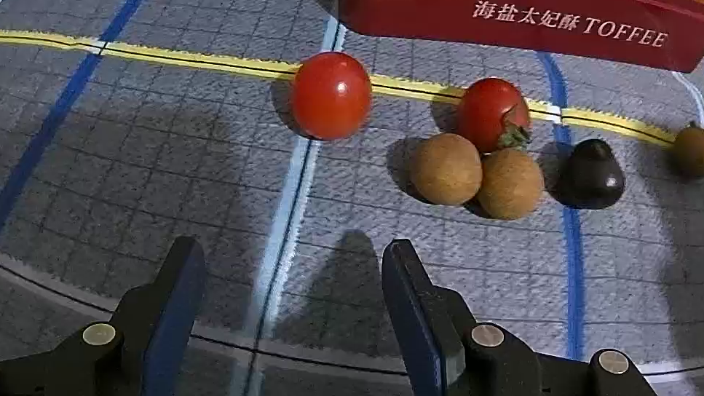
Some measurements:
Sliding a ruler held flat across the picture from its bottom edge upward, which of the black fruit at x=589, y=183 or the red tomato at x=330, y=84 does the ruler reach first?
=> The black fruit.
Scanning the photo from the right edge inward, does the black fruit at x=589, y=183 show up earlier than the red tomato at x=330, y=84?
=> Yes.
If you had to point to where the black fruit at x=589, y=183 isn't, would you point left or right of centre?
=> Left.
